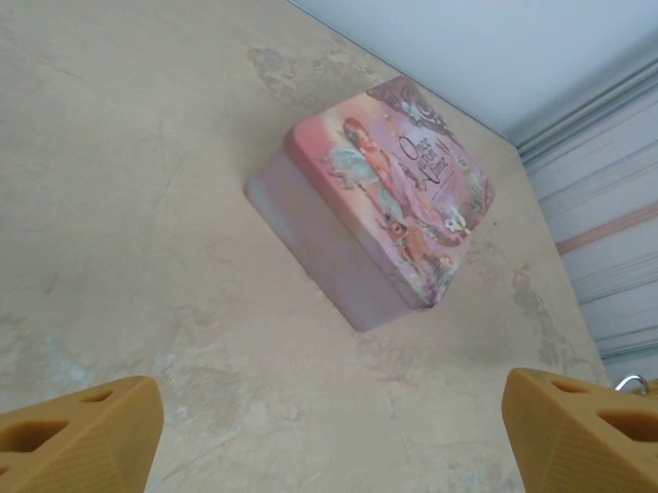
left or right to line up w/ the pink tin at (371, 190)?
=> right
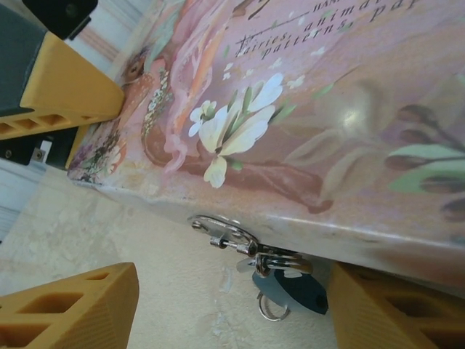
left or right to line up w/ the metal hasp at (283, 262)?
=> right
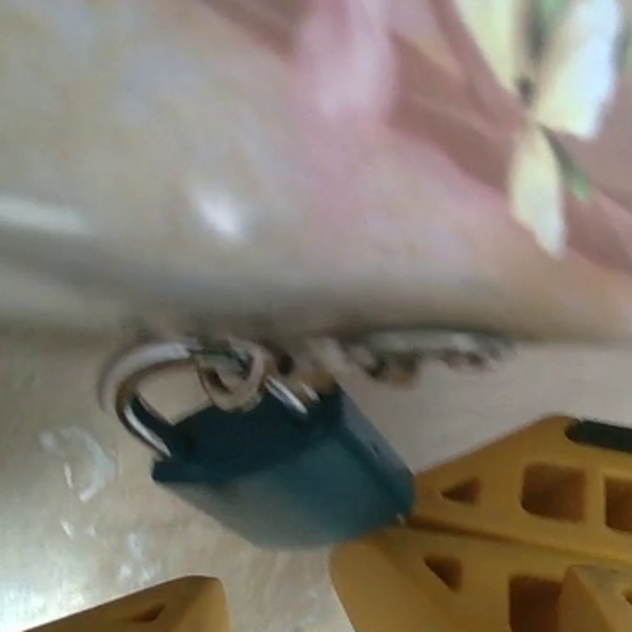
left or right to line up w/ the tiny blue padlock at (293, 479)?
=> left
